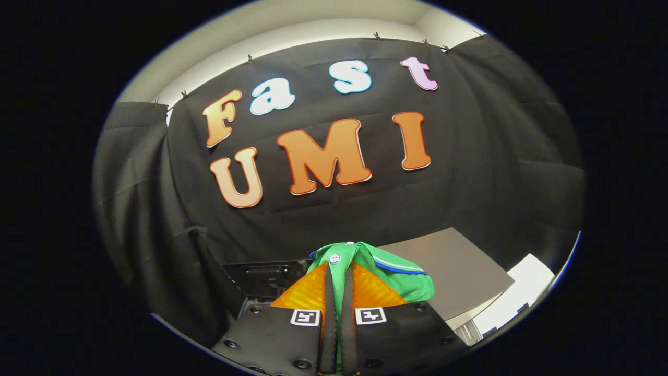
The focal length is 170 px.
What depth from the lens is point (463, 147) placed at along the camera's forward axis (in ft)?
2.310

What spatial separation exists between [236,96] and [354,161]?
0.799 metres

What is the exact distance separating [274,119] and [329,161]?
1.197ft

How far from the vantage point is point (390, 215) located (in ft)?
2.624

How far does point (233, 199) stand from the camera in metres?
0.793

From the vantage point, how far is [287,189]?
0.775m

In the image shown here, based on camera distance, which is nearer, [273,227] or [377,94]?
[377,94]

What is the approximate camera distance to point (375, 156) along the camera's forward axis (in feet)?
2.412

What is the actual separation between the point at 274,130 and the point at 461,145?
976 mm

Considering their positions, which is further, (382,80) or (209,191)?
(209,191)

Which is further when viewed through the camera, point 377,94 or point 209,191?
point 209,191

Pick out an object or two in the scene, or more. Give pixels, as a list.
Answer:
- green garment [402, 279]
- machine [266, 277]
- grey flat panel [449, 271]

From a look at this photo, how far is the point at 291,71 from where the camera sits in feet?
2.097

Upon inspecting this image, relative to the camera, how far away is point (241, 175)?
2.505 ft

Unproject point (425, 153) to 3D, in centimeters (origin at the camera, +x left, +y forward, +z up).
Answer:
(-41.9, 72.5, 20.2)

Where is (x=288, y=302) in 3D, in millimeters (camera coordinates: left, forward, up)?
(31, 79, -81)

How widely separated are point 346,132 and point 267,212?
1.935 feet

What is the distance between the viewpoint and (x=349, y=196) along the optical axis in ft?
2.560
